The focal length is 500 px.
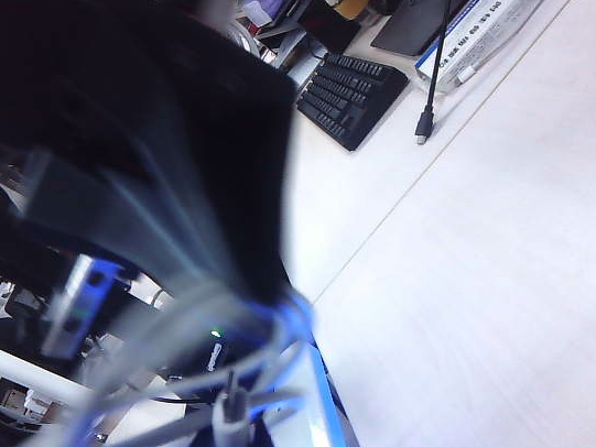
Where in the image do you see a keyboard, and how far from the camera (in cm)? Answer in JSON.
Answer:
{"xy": [351, 95], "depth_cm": 82.6}

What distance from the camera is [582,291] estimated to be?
349 mm

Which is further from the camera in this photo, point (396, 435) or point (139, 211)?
point (396, 435)

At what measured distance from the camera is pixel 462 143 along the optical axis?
56.3cm

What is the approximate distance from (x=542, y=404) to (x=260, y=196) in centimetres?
29.1

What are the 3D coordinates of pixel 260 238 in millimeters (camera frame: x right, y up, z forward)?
(-8, -3, 111)

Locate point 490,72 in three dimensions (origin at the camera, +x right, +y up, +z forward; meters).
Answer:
(0.225, 0.177, 0.597)

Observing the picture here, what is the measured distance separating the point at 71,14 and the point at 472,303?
37.3 centimetres

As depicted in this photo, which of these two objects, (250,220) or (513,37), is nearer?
(250,220)

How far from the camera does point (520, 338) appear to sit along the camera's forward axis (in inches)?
14.40

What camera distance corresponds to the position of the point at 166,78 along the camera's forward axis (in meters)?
0.12

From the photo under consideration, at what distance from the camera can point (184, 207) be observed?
105 mm

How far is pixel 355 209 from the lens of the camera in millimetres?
677

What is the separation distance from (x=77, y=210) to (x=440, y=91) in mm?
600

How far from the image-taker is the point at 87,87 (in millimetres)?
132

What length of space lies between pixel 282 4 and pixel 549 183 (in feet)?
3.31

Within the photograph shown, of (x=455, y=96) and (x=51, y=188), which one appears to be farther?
(x=455, y=96)

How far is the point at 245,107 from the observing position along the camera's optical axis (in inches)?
5.82

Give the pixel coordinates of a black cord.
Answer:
[429, 101]
